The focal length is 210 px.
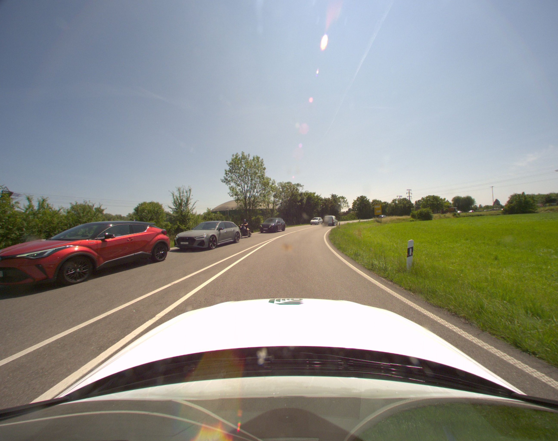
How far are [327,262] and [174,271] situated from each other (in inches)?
193

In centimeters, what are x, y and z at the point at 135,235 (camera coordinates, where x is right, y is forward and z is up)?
(-483, 686, -53)

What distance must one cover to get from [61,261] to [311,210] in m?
47.1

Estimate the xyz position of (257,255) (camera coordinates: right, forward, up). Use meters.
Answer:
(-1.07, 8.87, -1.50)

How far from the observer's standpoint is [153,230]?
25.0 feet

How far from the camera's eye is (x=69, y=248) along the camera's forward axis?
5.11 metres

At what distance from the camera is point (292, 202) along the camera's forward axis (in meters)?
41.9

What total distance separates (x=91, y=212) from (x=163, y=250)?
12.5 m

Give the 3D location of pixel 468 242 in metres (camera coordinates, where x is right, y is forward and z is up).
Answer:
(12.60, 14.14, -1.54)

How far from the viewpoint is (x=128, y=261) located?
6616mm

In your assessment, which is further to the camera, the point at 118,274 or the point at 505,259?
the point at 505,259

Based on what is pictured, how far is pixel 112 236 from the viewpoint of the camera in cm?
605

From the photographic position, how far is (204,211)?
70.4ft

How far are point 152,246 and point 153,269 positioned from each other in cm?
126

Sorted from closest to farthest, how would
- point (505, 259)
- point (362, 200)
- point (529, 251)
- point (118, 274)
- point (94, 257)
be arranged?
1. point (94, 257)
2. point (118, 274)
3. point (505, 259)
4. point (529, 251)
5. point (362, 200)

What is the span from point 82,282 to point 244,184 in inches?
879

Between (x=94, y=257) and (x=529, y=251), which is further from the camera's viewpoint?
(x=529, y=251)

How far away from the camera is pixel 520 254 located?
29.4 ft

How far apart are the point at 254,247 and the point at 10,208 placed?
552 inches

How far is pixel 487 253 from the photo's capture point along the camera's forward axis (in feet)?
32.5

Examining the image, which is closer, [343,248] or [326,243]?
[343,248]

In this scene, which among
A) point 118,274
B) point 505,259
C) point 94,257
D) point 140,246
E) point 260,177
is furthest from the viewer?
point 260,177

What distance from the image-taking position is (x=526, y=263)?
7685mm
